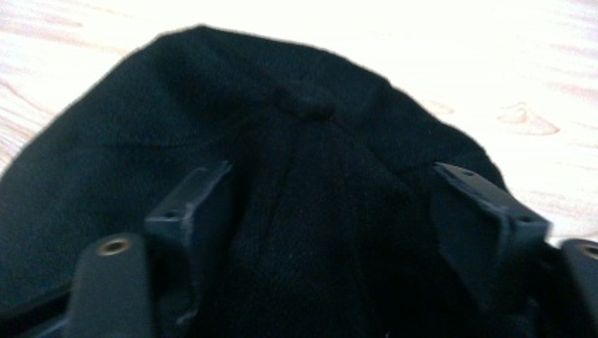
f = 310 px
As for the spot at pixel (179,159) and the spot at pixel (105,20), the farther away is the spot at pixel (105,20).
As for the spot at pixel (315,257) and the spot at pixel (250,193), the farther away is the spot at pixel (250,193).
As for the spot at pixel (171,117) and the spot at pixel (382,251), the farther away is the spot at pixel (171,117).
